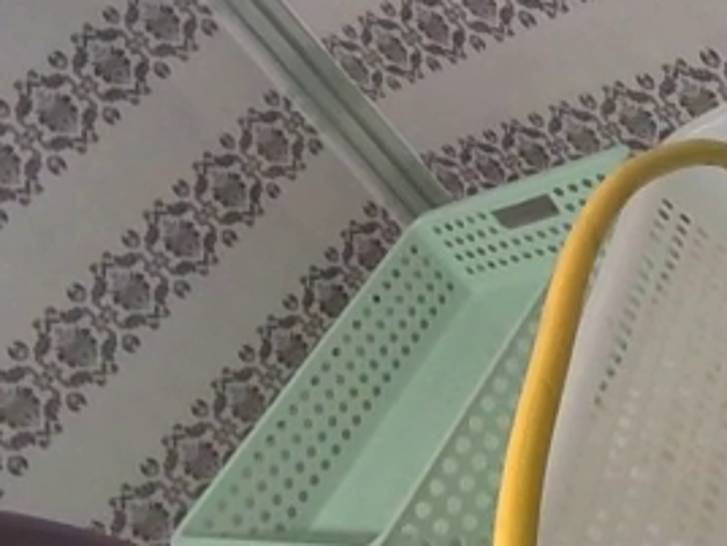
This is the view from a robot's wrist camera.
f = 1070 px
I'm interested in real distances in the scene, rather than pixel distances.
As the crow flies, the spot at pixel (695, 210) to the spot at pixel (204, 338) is 43.7 cm.
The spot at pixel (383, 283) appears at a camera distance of 87.3 cm.
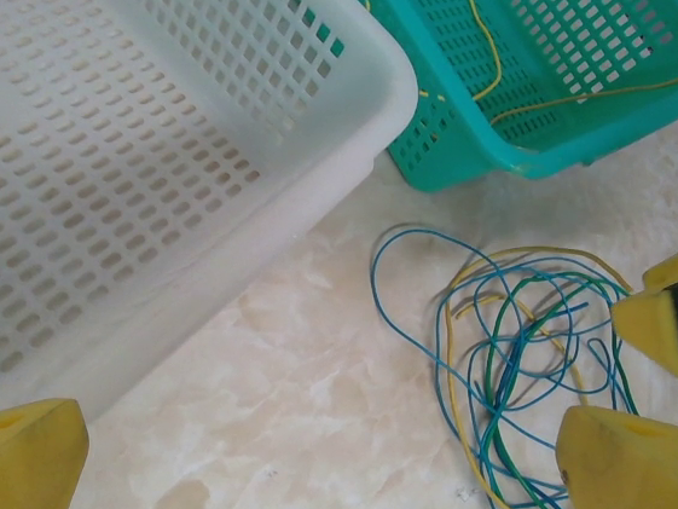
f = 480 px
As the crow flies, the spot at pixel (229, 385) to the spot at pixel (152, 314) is 11.4 cm.
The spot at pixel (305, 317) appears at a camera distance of 27.6 cm.
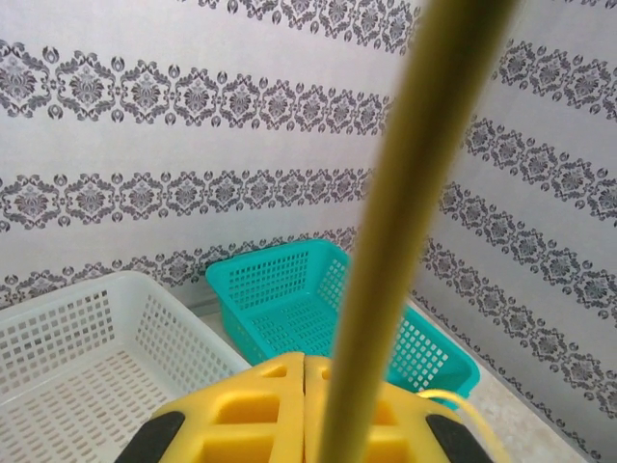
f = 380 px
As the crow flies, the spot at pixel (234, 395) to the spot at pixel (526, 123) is 74.3 cm.
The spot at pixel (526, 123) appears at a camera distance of 65.4 cm.
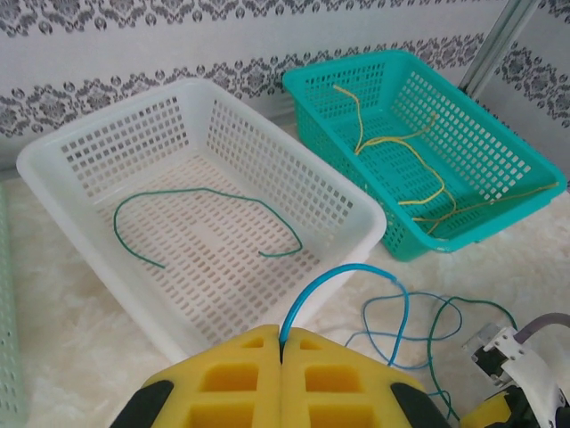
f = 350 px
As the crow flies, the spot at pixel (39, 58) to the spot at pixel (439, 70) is 71.3 cm.
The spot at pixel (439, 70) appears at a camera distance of 73.3 cm.
